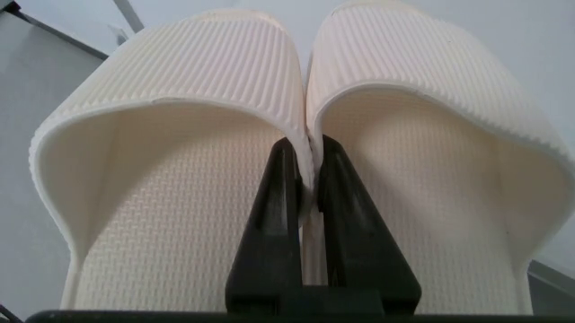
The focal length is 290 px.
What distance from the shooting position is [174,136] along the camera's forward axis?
20.5 centimetres

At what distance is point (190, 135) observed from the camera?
206 millimetres

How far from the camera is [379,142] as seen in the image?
143mm

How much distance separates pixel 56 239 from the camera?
1086 millimetres

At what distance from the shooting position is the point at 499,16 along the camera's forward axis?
12.94 inches

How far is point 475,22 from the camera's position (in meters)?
0.337

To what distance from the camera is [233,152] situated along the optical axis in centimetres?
20.0

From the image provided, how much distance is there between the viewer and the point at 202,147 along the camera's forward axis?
209 millimetres

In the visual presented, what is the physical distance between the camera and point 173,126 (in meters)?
0.200
